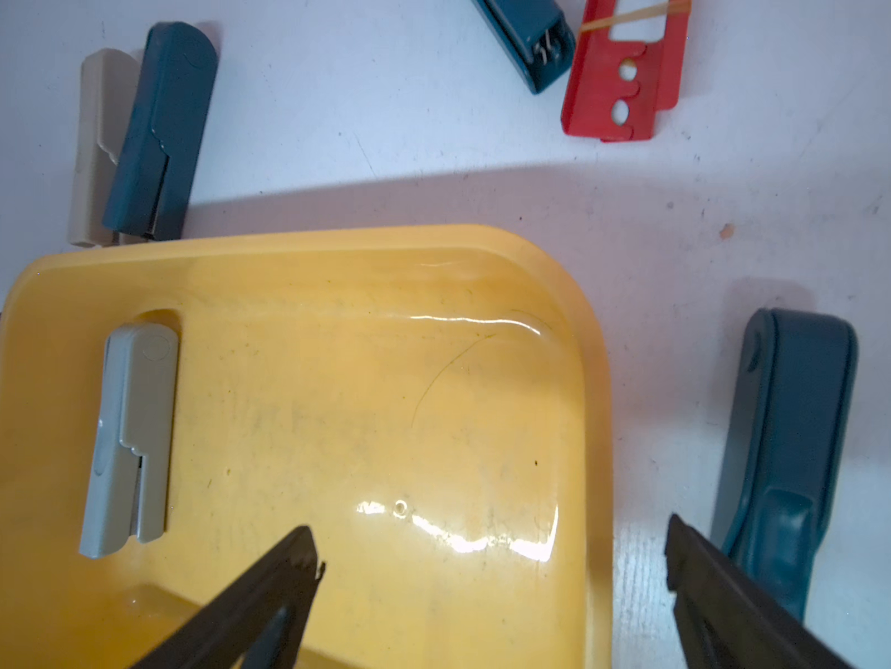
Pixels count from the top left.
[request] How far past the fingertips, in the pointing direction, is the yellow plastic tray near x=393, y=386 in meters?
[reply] 0.117 m
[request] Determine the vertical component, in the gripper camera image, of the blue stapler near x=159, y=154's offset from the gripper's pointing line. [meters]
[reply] 0.076 m up
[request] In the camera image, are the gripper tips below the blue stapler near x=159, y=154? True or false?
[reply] true
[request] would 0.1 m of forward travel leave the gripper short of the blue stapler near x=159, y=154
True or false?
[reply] true
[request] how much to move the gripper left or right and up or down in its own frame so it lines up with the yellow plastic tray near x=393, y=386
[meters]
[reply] 0.063 m left, 0.033 m down
